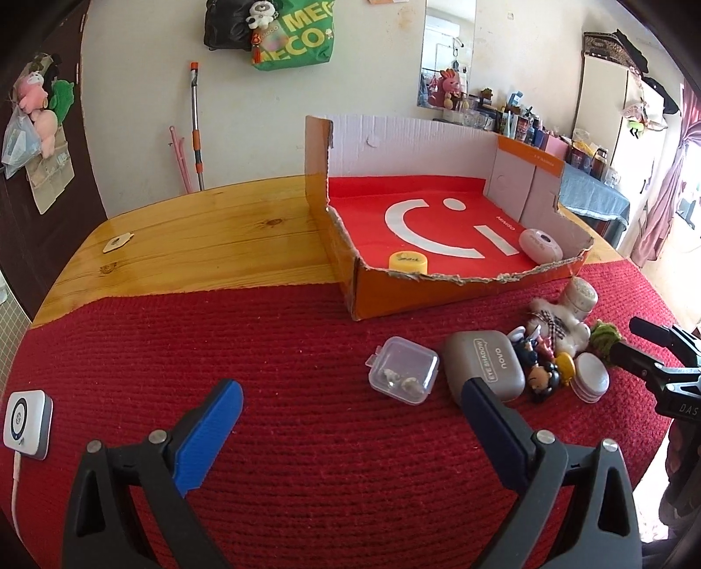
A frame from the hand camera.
### How much further from the camera does point (557, 180) appear to be than point (327, 156)? I need it in centimetres.
4.9cm

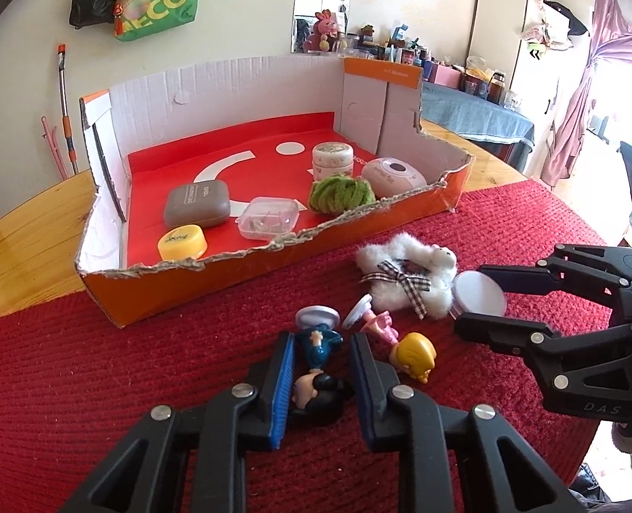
### How much further from the camera does point (329, 313) appear to be than point (221, 421)? I need it in centimetres.
5.6cm

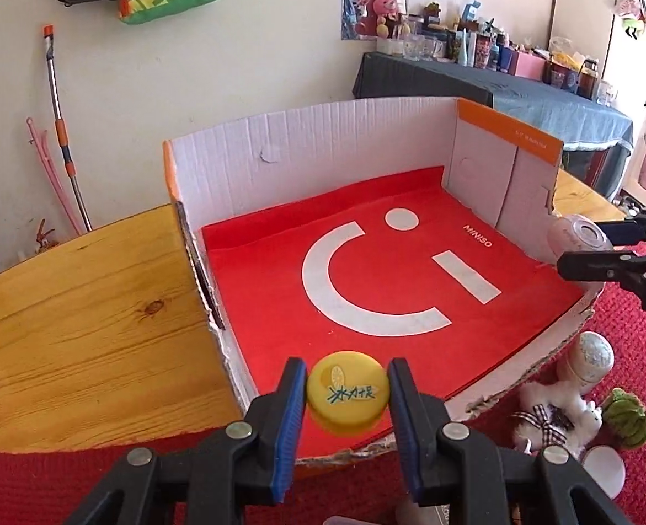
### How much further from the camera does point (436, 342) appear to be than point (439, 480)? I need it in centimetres.
14.4cm

